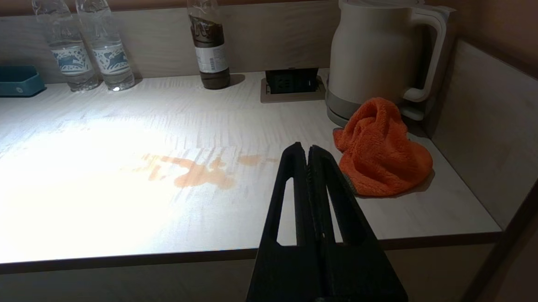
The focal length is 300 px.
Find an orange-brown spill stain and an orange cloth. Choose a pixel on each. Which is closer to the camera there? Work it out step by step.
Orange-brown spill stain: at (196, 171), depth: about 41.4 cm
Orange cloth: at (381, 152), depth: about 33.9 cm
Depths: 33.9 < 41.4
Answer: orange cloth
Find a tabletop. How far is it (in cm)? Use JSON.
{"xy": [127, 217], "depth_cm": 35.1}
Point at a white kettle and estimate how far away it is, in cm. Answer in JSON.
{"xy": [377, 55], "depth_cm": 38.5}
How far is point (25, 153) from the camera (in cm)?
46.8
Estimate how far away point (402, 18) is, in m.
0.36
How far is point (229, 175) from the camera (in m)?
0.40
